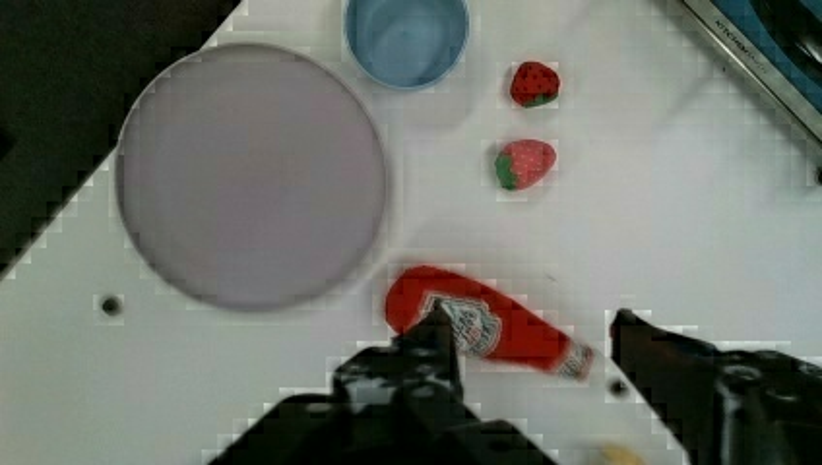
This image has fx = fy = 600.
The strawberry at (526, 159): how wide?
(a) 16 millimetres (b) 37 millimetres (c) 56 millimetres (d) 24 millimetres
(c)
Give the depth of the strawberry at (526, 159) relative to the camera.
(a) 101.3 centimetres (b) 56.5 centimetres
(b)
